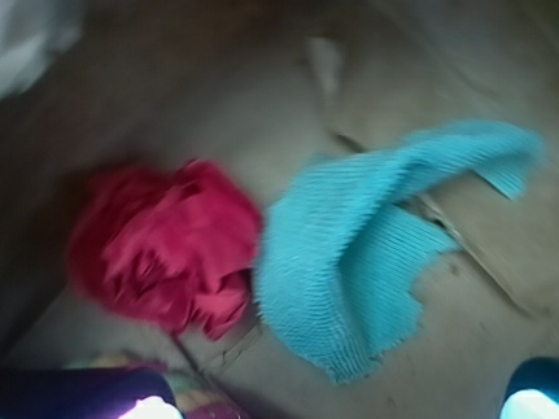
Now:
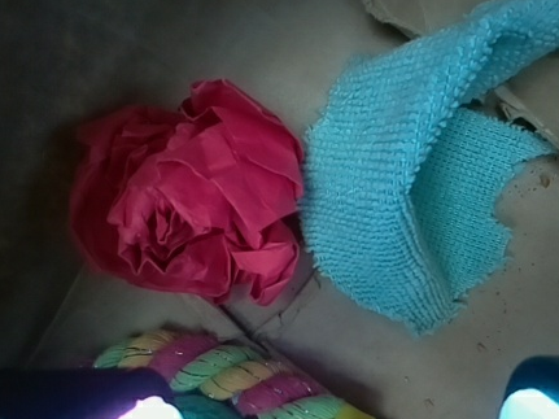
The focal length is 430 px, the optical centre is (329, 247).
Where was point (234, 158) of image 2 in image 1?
[208, 221]
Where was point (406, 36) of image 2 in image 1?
[355, 147]
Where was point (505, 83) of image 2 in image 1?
[428, 192]
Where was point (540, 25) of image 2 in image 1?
[439, 157]
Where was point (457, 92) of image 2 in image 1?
[379, 197]
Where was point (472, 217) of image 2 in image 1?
[392, 291]
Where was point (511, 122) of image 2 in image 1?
[430, 221]
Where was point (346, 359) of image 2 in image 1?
[276, 399]
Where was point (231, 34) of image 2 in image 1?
[221, 122]
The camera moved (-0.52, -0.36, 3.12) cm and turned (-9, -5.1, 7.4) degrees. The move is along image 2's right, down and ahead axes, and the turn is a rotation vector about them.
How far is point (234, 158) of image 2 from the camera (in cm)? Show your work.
Same point in image 1: (208, 221)
Lens distortion: small
Without the rotation = (208, 221) rotated by (9, 5.1, -7.4) degrees = (240, 167)
Parallax in y = 167 - 158 = 9 px, too small to triangulate
Estimated depth ≈ 9.6 cm
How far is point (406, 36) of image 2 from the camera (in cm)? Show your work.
Same point in image 1: (355, 147)
Lens distortion: small
Without the rotation = (355, 147) rotated by (9, 5.1, -7.4) degrees = (378, 66)
Parallax in y = 66 - 36 = 30 px
Pixels from centre = 66 - 247 = -181 px
Depth = (focal length · move down - pixels from centre · move ahead) / parallax = (430 · (-0.36) - (-181) · 3.12) / 30 = (-154.8 - (-564.72)) / 30 = 409.92 / 30 = 13.7 cm
